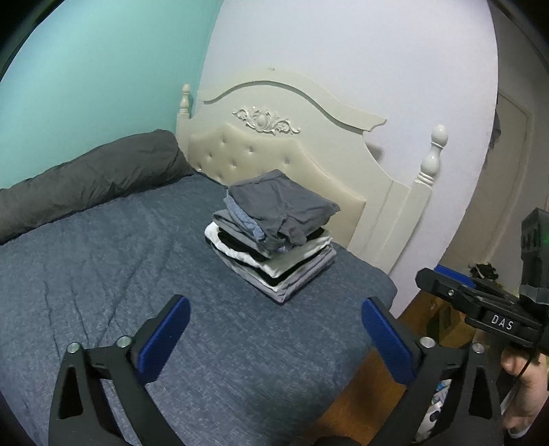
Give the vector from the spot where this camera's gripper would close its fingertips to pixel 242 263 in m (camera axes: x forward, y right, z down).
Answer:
(0.472, -0.090, 0.047)

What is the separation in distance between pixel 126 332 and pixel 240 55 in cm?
132.9

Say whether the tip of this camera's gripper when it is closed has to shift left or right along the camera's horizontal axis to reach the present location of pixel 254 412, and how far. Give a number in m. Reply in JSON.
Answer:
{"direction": "left", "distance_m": 0.038}

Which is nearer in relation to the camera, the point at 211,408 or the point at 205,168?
the point at 211,408

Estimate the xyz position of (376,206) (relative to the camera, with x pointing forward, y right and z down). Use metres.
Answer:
(0.703, 0.370, -0.105)

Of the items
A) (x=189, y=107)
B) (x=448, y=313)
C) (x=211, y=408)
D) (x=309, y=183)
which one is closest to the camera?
(x=211, y=408)

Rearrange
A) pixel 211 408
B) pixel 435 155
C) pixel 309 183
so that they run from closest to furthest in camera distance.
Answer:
pixel 211 408 < pixel 435 155 < pixel 309 183

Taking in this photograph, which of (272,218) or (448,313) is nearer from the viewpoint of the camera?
(272,218)

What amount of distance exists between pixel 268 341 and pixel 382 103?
34.00 inches

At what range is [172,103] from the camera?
1092mm

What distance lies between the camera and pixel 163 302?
50.0 cm

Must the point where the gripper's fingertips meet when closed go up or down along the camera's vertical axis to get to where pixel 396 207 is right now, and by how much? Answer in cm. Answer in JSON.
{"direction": "up", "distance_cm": 13.3}

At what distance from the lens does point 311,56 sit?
0.663 meters

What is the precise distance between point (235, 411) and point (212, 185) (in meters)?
1.033

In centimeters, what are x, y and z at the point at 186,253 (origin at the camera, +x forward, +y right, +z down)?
(67.6, -29.7, 6.3)

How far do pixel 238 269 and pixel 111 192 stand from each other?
76.6 centimetres

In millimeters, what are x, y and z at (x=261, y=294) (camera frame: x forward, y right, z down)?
(587, -35, 167)

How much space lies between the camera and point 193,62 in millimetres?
1000

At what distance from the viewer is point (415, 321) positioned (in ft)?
4.178

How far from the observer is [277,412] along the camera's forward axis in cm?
31.3

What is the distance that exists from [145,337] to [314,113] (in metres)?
0.841

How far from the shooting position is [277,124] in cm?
81.8

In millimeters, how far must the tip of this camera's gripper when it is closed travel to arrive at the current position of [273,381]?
366

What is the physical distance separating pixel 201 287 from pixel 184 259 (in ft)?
0.446

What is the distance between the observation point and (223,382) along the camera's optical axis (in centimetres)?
35.3

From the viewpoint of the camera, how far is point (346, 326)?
1.694 feet

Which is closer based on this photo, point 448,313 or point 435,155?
point 435,155
